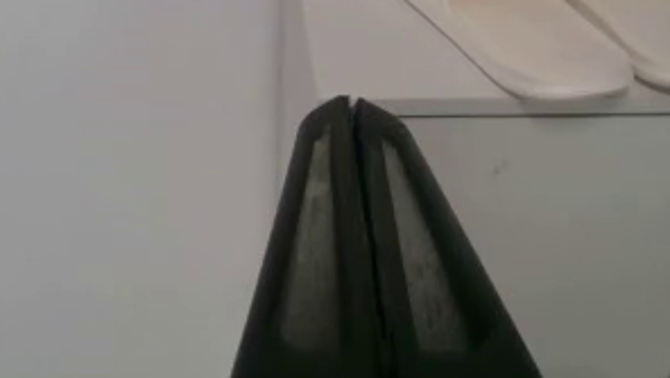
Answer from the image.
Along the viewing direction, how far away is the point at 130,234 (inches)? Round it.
approx. 26 inches
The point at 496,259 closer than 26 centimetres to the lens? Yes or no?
no
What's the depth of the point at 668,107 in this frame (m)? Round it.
approx. 0.33 metres
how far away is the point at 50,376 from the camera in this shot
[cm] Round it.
approx. 75 centimetres
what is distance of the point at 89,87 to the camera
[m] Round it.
approx. 0.56 metres
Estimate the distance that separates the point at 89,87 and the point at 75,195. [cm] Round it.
approx. 11 centimetres
